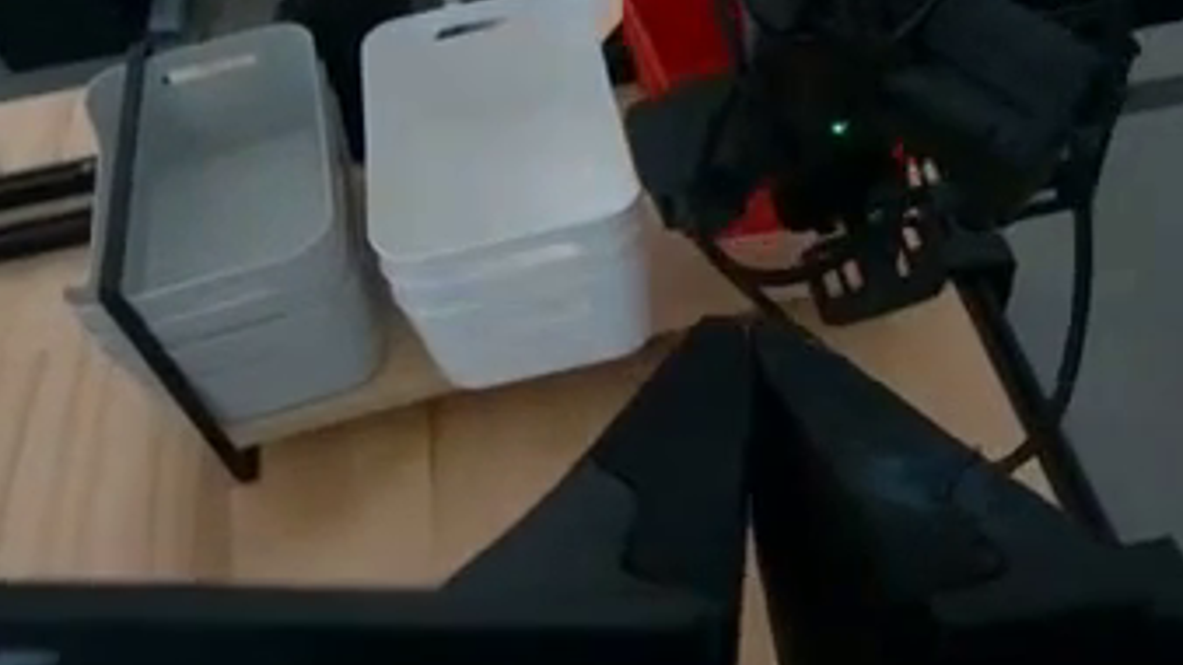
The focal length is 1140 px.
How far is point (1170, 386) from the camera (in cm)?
156.8
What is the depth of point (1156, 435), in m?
1.520
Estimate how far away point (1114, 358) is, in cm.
160.9
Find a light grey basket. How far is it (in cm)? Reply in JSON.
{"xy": [243, 278], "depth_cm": 56.4}
